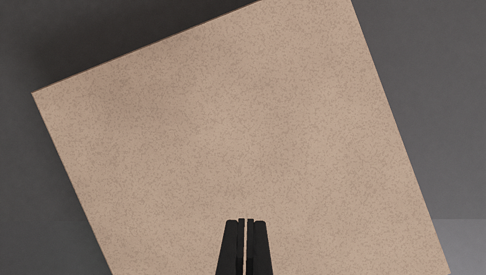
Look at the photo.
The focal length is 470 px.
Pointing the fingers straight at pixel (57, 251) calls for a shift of 0.120 m left and 0.082 m down.
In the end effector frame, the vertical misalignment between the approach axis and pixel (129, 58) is 0.041 m up.
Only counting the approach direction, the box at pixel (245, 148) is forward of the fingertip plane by 0.088 m.
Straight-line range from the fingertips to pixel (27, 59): 0.191 m.
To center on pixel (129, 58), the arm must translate left.
